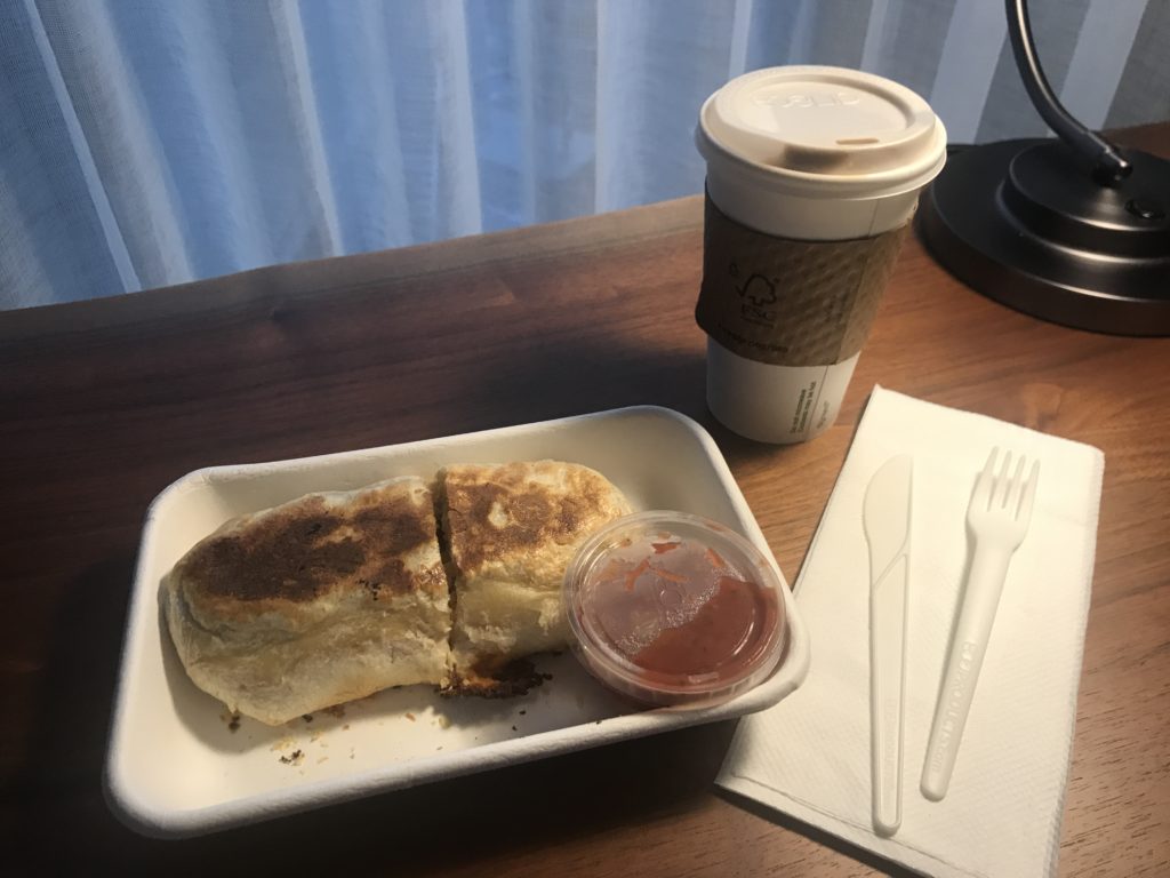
the plastic fork at x=978, y=606 depth (from camera): 42.7 centimeters.
Euclidean distance the white plastic coffee lid at x=824, y=130 to the plastic knife at x=887, y=630: 18.2 centimeters.
straight-line distance the white foam food tray at x=403, y=723 to the point at x=911, y=749: 17.2 centimeters.
measured depth of the paper coffee cup at x=804, y=236: 42.3 centimeters.
the paper coffee cup at x=804, y=236–the plastic fork at x=978, y=606 distance: 15.1 centimeters.
the white plastic coffee lid at x=824, y=130 camera depth: 41.4 centimeters.
distance from camera to the plastic knife at x=887, y=630: 42.2 centimeters.
front-most of the point at x=118, y=477, the white foam food tray at x=403, y=723: The white foam food tray at x=403, y=723.
